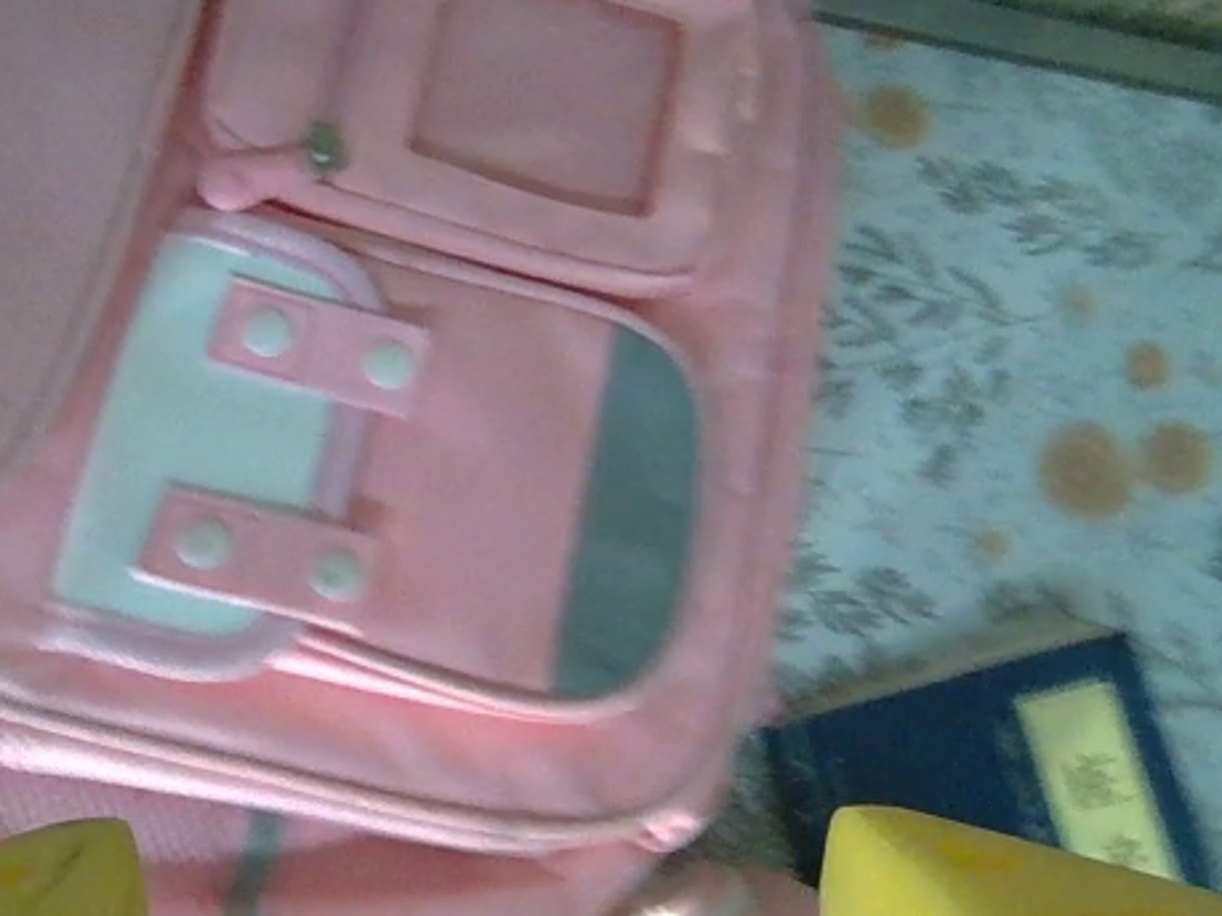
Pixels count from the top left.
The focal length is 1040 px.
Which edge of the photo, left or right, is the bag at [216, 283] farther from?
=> right
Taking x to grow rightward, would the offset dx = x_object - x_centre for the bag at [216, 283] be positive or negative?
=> negative
